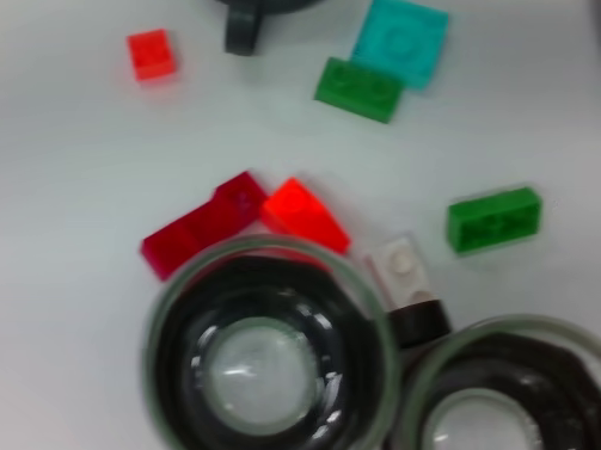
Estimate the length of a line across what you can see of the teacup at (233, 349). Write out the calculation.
Real span: about 8.3 cm
Edges: (145, 349), (398, 349)
Span in pixels = 398 - 145 = 253 px
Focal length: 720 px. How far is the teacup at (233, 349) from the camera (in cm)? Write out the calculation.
Distance = focal length * real span / span in pixels = 720 * 8.3 / 253 = 23.6 cm
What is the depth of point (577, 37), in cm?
30.6
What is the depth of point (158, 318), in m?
0.24
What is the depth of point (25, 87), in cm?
29.5
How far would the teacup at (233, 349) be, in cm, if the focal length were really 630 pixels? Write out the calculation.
Distance = focal length * real span / span in pixels = 630 * 8.3 / 253 = 20.7 cm
